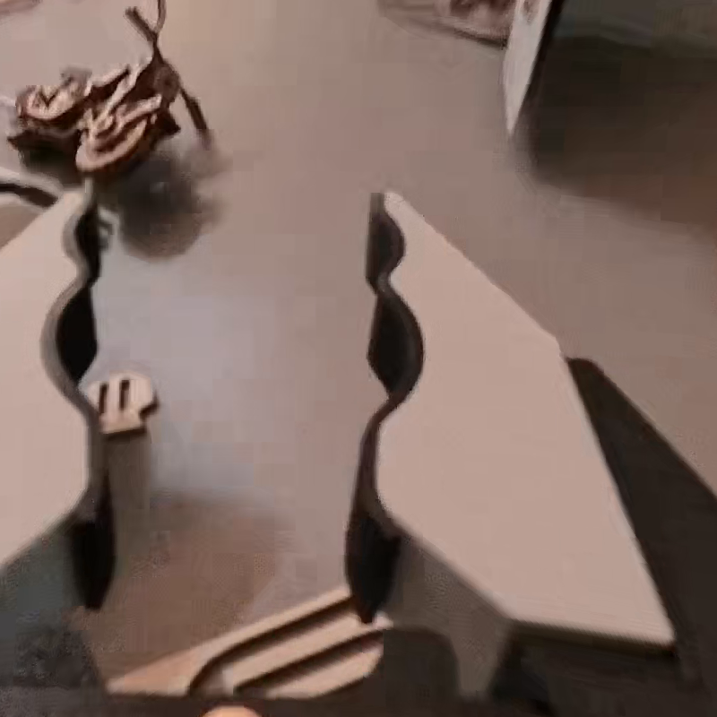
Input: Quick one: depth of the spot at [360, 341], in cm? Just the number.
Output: 23.2
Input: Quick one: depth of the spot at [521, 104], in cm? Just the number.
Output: 24.6
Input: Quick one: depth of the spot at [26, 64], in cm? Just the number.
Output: 37.8
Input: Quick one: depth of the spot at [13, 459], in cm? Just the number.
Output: 7.3
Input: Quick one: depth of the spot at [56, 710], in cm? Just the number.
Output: 5.3
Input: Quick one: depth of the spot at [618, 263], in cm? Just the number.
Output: 23.6
